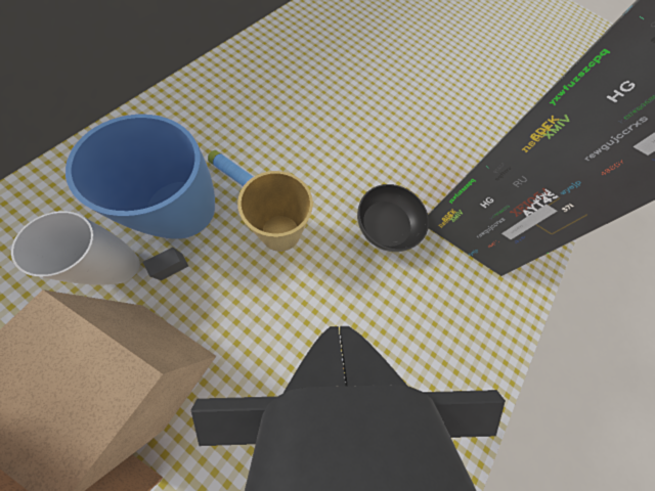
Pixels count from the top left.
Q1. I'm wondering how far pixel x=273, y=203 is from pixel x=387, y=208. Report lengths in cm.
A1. 15.4 centimeters

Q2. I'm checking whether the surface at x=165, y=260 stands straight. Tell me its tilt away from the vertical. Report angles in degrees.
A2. 90°

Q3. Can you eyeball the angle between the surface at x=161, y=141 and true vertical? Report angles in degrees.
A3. 5°

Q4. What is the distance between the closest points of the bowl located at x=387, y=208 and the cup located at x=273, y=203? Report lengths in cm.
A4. 6.6 centimeters

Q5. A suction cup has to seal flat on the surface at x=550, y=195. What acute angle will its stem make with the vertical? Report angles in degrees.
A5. 73°

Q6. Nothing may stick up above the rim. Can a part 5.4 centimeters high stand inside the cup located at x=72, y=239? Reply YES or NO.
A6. YES

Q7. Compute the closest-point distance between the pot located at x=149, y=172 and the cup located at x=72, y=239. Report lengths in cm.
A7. 0.9 centimeters

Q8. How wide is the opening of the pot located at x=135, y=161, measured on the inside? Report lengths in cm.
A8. 10.0 centimeters

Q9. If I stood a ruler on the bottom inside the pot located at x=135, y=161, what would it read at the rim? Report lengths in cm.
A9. 9.0 centimeters

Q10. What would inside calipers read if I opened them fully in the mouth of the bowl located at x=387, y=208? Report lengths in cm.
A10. 8.9 centimeters

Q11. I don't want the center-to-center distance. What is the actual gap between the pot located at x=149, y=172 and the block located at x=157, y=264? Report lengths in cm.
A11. 1.2 centimeters

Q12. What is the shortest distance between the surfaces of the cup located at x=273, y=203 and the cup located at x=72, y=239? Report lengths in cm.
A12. 11.9 centimeters

